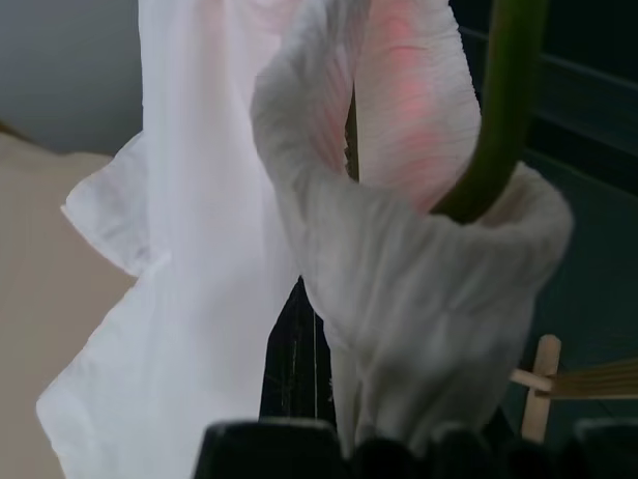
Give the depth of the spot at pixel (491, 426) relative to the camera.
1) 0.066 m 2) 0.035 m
1

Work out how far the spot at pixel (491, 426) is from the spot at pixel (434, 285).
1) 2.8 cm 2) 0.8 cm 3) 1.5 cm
1

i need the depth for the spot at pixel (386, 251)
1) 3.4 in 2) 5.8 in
1

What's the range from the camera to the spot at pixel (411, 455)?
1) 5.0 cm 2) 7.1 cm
1

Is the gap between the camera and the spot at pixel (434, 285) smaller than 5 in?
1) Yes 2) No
1

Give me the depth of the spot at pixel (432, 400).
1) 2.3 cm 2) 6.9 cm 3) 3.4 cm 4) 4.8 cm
2

